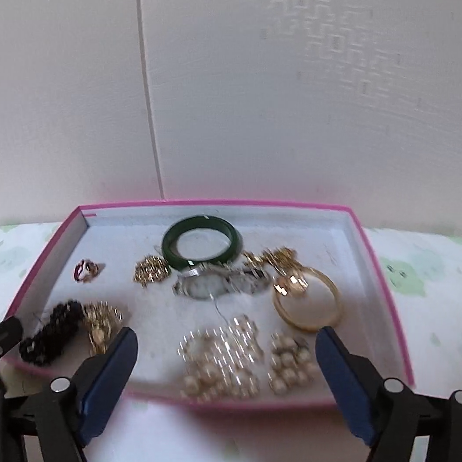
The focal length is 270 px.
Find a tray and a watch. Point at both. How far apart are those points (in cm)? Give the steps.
Tray: at (111, 234), depth: about 27.4 cm
Watch: at (204, 281), depth: about 20.0 cm
Difference across the image: about 11.6 cm
Depth difference = 27.4 - 20.0 = 7.4 cm
Straight-line distance = sqrt(difference across the image^2 + depth difference^2) = sqrt(11.6^2 + 7.4^2) = 13.8 cm
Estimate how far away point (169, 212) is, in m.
0.266
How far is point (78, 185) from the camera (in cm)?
27.6
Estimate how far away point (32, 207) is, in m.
0.301
